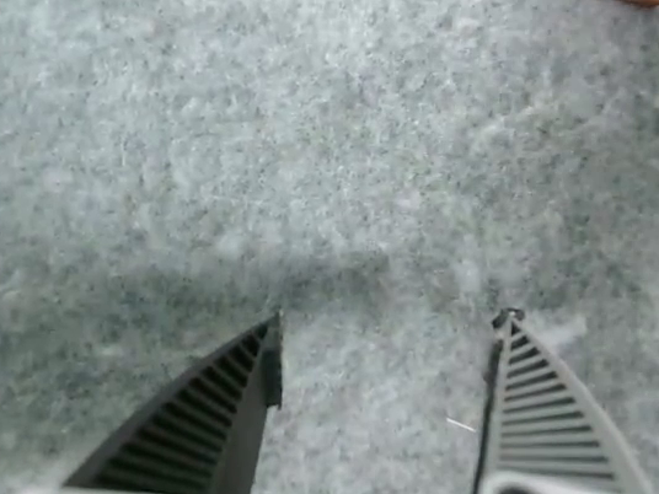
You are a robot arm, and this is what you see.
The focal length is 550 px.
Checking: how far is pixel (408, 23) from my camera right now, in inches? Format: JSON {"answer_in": 6.7}
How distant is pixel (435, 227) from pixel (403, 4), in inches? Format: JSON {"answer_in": 2.8}
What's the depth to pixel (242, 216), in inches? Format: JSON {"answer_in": 6.1}
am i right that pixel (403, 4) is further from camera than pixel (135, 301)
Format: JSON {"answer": true}
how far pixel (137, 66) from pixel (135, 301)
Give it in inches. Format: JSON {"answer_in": 2.6}
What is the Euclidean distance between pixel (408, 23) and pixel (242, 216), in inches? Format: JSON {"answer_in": 3.1}
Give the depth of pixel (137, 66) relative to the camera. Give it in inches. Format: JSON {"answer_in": 6.2}
